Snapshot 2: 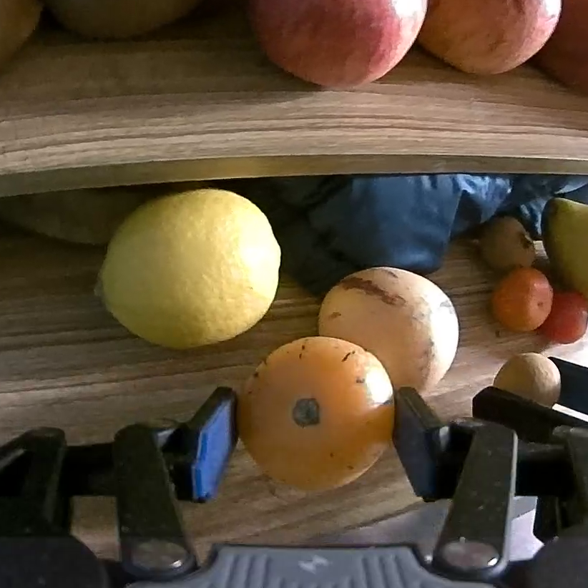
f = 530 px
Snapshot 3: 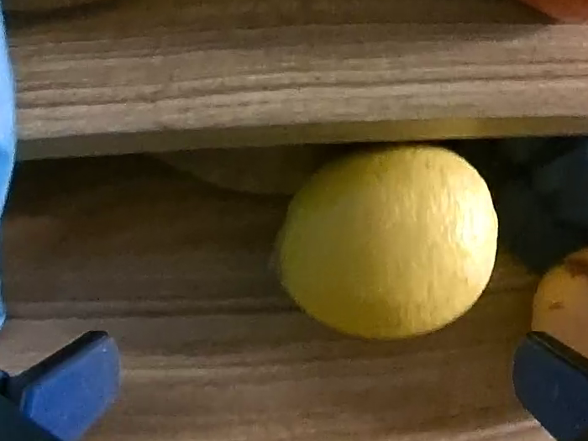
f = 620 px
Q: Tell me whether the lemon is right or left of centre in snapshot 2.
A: left
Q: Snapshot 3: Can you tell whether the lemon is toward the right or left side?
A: right
